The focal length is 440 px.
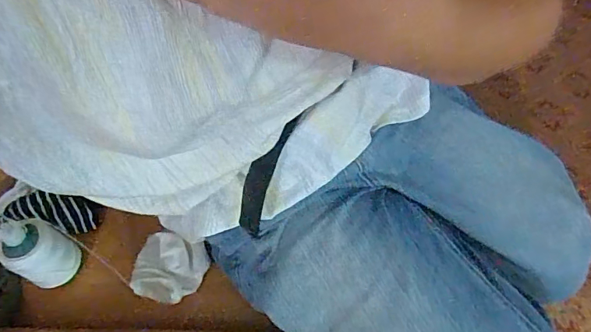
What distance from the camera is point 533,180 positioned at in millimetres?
572

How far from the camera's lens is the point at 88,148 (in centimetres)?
33.9

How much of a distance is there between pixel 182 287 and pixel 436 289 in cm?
31.2

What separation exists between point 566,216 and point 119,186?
0.539 metres

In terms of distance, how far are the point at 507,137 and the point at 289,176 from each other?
1.018 ft

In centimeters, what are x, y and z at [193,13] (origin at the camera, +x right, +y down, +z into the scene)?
(-5.9, -8.8, 25.3)

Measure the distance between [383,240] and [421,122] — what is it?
0.149 m

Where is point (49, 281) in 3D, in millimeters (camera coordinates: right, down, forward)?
(-314, 148, 561)

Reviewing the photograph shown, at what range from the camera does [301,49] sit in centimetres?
27.4

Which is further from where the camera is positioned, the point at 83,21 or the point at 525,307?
the point at 525,307

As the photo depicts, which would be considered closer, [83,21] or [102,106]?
[83,21]

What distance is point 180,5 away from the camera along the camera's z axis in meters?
0.250

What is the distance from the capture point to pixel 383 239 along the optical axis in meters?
0.477

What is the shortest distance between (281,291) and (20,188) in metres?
0.445

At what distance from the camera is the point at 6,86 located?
0.844 feet

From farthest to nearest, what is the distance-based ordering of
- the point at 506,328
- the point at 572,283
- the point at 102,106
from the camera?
the point at 572,283 > the point at 506,328 > the point at 102,106

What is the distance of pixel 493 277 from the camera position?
491 mm

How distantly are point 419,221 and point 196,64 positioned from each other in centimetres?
33.9

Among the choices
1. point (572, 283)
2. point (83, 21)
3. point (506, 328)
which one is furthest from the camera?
point (572, 283)

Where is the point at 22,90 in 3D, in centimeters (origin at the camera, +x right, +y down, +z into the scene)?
(-16.4, -4.6, 26.4)

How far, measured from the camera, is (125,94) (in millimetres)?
262

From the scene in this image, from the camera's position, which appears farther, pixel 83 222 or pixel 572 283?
pixel 83 222

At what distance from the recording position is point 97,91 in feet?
0.848
